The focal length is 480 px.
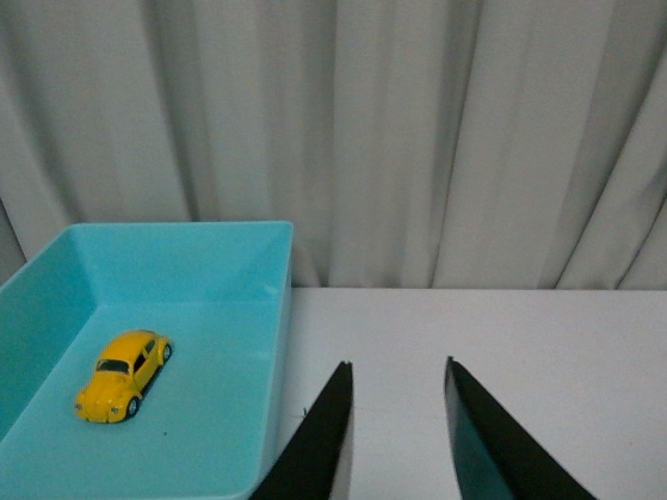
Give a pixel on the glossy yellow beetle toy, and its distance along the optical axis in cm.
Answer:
(123, 376), 40.8 cm

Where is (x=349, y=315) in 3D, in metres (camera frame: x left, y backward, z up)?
(-0.018, -0.541, -0.075)

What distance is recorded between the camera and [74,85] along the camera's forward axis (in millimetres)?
473

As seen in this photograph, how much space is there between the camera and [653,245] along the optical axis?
54.2 cm

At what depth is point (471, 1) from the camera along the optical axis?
1.414ft

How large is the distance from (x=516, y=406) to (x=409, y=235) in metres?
0.22

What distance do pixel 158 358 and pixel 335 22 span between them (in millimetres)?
353

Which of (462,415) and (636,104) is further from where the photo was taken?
(636,104)

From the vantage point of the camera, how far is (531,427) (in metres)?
0.41

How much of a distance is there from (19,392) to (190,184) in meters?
0.25

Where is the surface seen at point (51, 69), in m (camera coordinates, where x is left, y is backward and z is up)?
(0.271, -0.469, 0.173)

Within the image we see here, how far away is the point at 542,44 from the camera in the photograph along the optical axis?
422mm

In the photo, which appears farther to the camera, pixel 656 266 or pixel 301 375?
pixel 656 266

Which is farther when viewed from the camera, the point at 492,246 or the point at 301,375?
the point at 492,246

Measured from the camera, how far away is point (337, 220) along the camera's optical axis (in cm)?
53.5

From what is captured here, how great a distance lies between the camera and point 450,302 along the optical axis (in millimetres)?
561

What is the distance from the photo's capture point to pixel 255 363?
1.532 feet

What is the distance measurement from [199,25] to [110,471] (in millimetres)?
383
